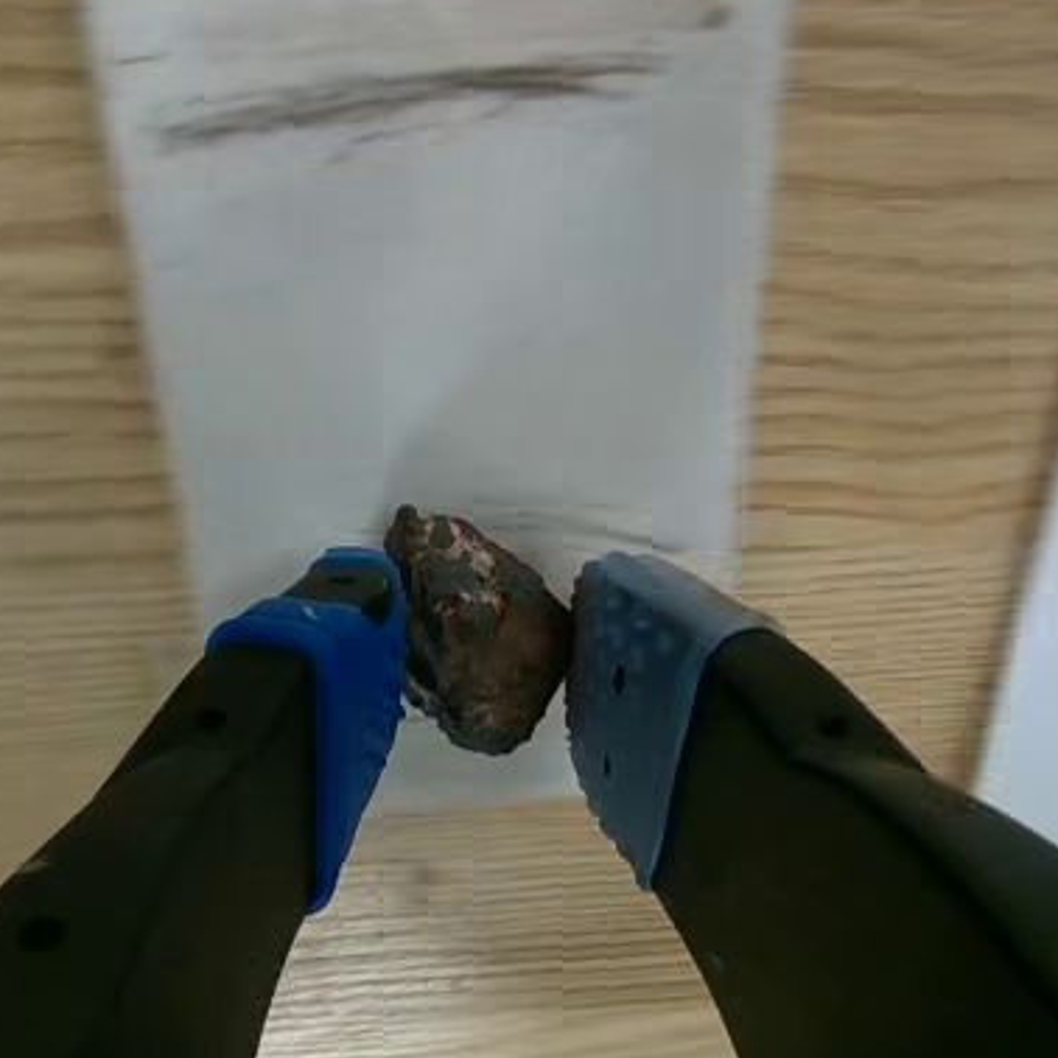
- Does a 4.2 cm opening suffice to grasp the stone across its width? Answer in JSON.
- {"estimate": true}
- In this picture, how far from the camera is the stone? In cm, please. Answer in JSON.
- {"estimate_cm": 13.1}
